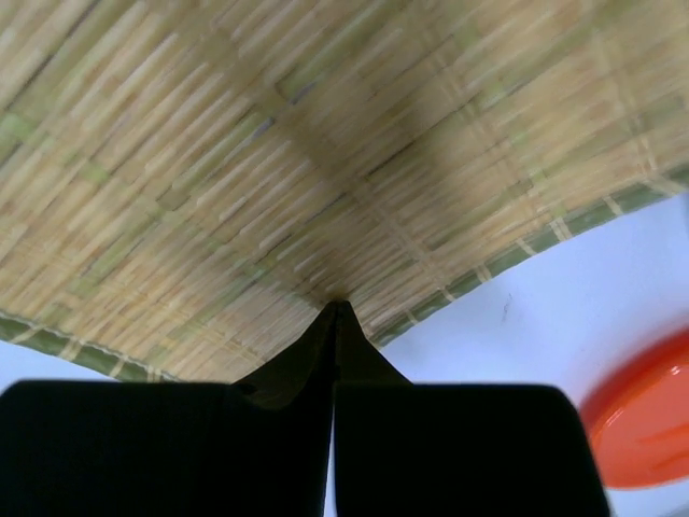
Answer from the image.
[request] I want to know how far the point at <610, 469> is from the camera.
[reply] 25.6 centimetres.
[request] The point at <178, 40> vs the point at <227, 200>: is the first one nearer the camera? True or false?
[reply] True.
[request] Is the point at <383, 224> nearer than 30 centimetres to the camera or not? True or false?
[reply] True.
